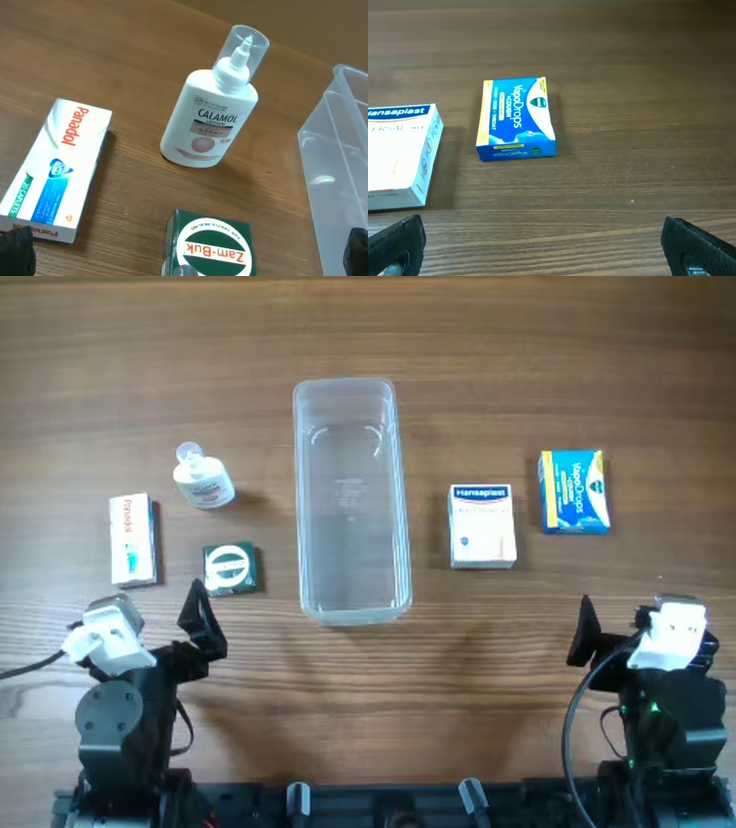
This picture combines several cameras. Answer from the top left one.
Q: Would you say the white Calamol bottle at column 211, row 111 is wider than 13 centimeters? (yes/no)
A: No
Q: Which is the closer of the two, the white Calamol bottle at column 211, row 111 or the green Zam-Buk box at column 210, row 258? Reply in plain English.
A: In this photo, of the white Calamol bottle at column 211, row 111 and the green Zam-Buk box at column 210, row 258, the one closer to the camera is the green Zam-Buk box.
